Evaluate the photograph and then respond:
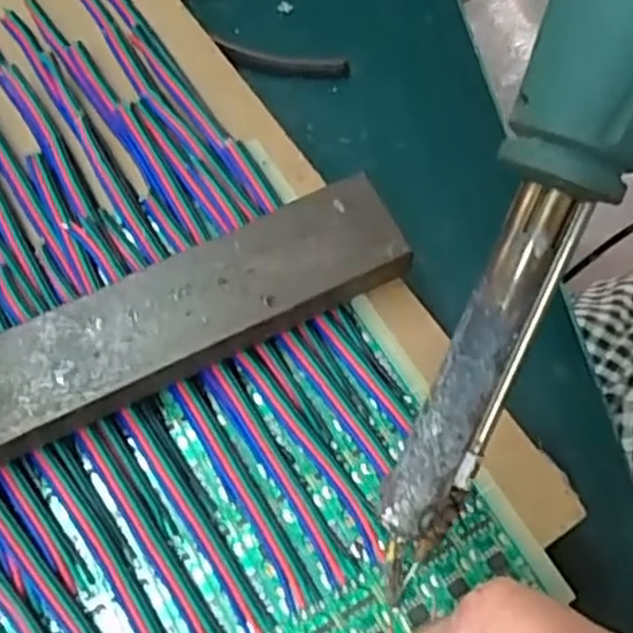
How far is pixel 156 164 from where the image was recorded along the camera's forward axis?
0.247 m

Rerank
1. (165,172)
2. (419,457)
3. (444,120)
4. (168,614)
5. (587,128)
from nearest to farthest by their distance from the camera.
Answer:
(587,128) → (419,457) → (168,614) → (165,172) → (444,120)

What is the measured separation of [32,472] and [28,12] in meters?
0.167

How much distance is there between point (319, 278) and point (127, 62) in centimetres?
11.4

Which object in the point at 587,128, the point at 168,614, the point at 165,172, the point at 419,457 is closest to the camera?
the point at 587,128

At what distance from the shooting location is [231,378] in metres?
0.222

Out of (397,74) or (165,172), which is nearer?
(165,172)

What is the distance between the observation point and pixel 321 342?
22.5 cm

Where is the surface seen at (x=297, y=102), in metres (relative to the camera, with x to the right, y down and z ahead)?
(-0.008, -0.086, 0.312)

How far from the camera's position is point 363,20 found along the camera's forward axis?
32.9 centimetres

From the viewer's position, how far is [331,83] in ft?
1.032

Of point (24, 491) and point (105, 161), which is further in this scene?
point (105, 161)

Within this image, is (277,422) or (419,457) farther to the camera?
(277,422)

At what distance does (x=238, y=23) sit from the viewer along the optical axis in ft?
1.071

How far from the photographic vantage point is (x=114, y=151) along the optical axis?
0.251 m

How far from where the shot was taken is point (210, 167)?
0.244 meters

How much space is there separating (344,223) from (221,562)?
0.096 metres

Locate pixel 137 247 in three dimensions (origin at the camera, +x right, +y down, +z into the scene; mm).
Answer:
(-55, -21, 238)

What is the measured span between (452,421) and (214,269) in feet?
0.259

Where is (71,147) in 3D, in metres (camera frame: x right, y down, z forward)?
(-0.080, -0.055, 0.251)

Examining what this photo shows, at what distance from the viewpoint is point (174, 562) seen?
20.7cm

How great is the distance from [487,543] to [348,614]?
40 millimetres

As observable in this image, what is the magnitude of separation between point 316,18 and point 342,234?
0.156m
